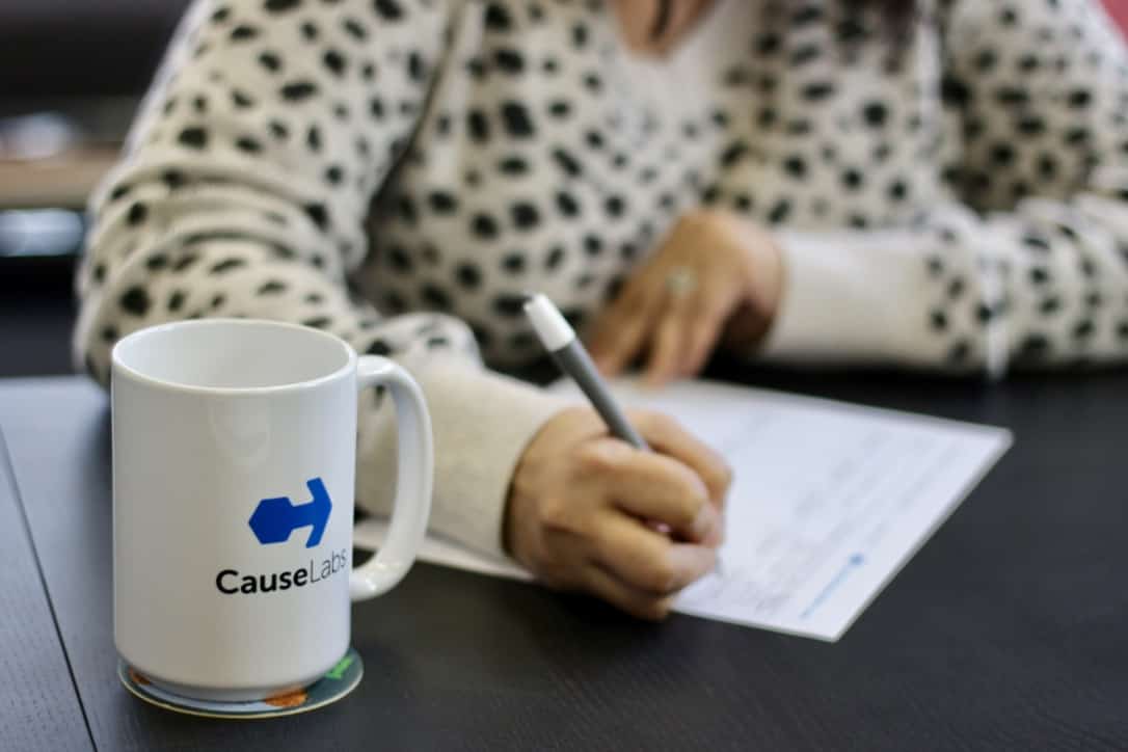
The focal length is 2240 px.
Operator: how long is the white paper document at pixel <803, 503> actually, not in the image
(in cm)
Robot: 28.8cm.
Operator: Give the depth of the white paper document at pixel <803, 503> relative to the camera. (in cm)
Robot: 98.2cm.
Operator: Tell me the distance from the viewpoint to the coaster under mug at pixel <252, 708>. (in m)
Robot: 0.761m.
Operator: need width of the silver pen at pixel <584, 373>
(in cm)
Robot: 1.0cm.
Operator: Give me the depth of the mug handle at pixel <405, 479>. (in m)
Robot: 0.811m.
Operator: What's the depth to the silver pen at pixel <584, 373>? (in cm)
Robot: 85.6cm.
